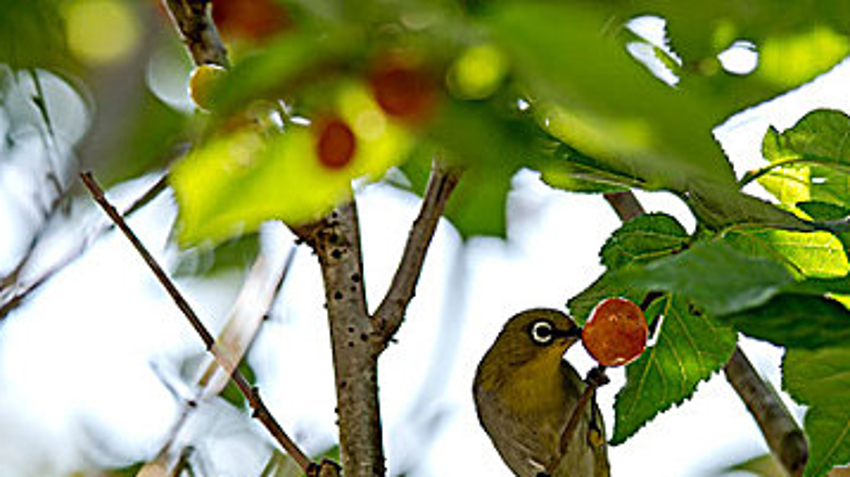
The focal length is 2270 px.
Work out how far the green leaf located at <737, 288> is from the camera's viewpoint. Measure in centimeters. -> About 68.5 centimeters.
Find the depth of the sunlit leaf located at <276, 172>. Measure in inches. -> About 26.0 inches.
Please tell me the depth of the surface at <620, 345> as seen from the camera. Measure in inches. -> About 35.0 inches.
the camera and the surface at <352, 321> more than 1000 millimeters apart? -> No.
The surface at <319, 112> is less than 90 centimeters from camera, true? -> Yes.
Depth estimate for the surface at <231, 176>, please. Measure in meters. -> About 0.661 meters.
